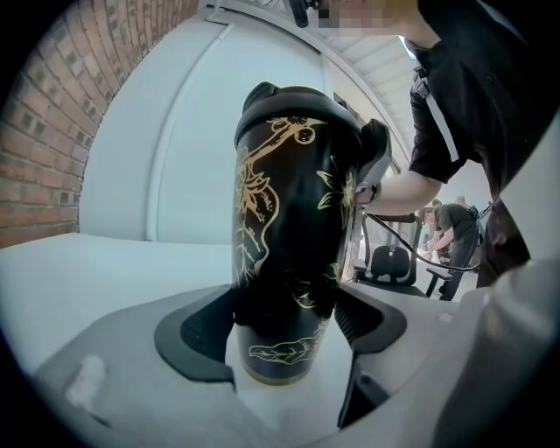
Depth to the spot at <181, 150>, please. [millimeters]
431

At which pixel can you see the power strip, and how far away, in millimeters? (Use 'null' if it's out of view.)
null

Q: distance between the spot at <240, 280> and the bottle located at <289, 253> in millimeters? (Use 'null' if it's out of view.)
42

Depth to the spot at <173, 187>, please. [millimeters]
431

